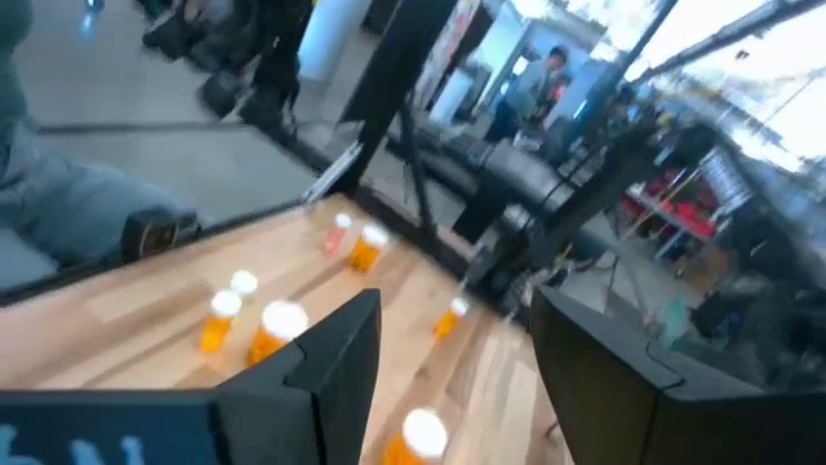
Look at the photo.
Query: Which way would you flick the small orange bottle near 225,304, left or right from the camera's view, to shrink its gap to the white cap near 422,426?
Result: right
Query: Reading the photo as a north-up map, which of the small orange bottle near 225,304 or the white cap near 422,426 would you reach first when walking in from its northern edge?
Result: the small orange bottle
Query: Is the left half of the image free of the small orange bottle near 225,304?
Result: no
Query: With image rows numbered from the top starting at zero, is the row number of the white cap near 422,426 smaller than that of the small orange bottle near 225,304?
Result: no
